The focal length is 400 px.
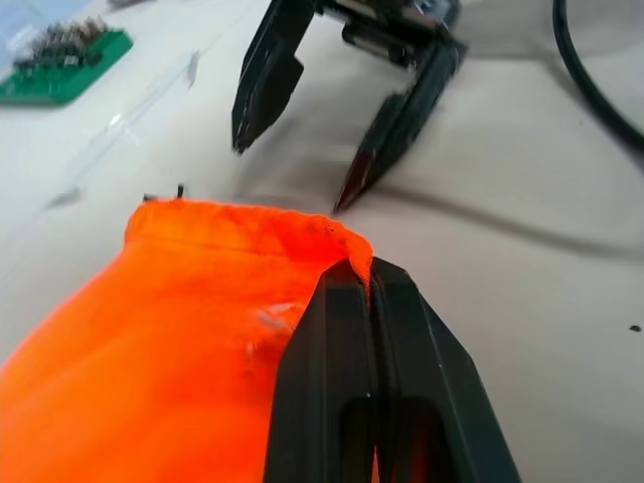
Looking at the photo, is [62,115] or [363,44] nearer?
[363,44]

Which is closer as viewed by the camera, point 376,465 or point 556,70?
point 376,465

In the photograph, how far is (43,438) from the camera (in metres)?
0.141

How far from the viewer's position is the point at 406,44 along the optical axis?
182mm

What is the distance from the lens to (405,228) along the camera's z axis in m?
0.148

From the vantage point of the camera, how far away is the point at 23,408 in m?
0.152

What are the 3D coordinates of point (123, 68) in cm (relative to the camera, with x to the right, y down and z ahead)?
(-18.9, -16.5, 37.5)

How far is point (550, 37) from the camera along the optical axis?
18.3cm

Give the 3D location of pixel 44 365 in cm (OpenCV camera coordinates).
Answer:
(-11.3, 5.0, 16.0)

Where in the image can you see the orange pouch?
[181,303]

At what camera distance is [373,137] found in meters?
0.161

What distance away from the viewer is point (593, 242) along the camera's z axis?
0.124 meters

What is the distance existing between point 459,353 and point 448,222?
87mm

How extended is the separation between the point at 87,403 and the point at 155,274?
0.052 m

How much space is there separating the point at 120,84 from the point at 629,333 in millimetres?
399

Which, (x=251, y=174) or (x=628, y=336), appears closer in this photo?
(x=628, y=336)

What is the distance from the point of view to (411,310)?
70 millimetres

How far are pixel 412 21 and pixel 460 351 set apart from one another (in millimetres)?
156
